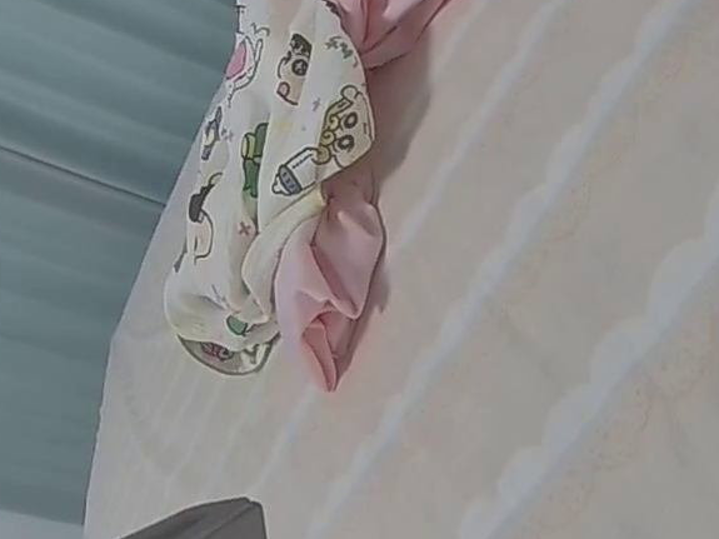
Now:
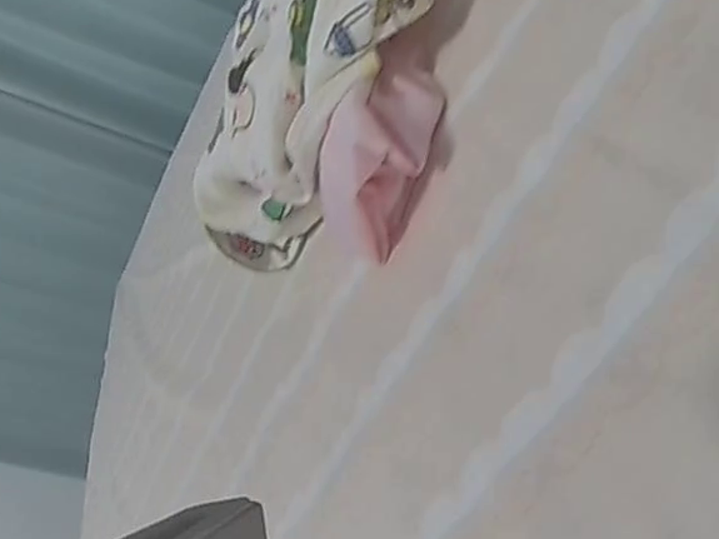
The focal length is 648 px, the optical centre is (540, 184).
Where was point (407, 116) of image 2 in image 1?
[348, 258]
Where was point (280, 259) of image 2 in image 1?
[249, 362]
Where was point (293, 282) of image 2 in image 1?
[259, 386]
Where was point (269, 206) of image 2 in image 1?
[232, 322]
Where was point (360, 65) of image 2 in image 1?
[306, 202]
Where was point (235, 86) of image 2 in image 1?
[196, 214]
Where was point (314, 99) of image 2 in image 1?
[266, 233]
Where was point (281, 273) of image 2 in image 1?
[250, 375]
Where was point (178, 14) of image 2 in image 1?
[166, 72]
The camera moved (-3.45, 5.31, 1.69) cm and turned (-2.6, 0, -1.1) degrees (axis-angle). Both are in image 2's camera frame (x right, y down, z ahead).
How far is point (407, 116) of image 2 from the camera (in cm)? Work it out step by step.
Match in image 1: (348, 258)
Lens distortion: small
Corrected for the turn = (348, 258) rotated by (2.6, 0, 1.1) degrees = (348, 225)
Parallax in y = 225 - 116 = 109 px
Pixels from centre = 225 - 184 = 41 px
Depth = (focal length * move down - pixels from centre * move ahead) / parallax = (648 * 5.31 - 41 * 1.69) / 109 = (3440.88 - 69.29) / 109 = 3371.59 / 109 = 30.9 cm
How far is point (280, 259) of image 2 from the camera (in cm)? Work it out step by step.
Match in image 1: (249, 362)
Lens distortion: too large to triangulate
Depth by eye ~ 42.8 cm
